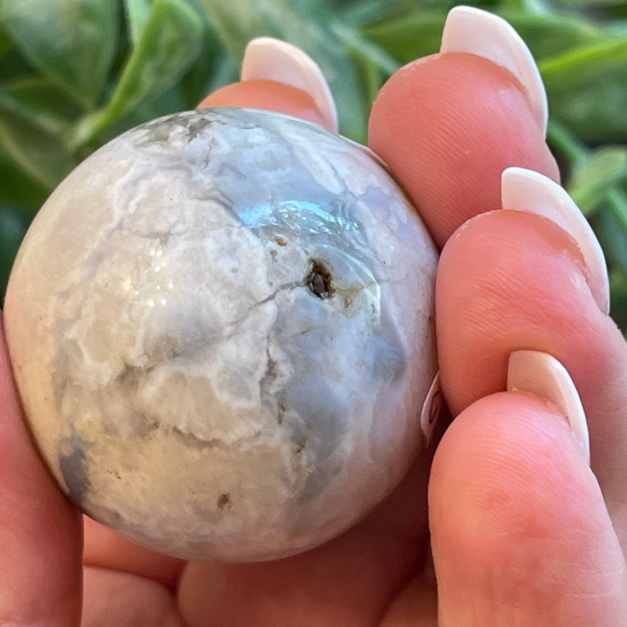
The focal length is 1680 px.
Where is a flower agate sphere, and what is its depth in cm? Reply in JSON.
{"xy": [224, 332], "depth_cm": 14.3}
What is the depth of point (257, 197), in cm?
14.8
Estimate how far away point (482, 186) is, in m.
0.16
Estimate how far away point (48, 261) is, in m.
0.15
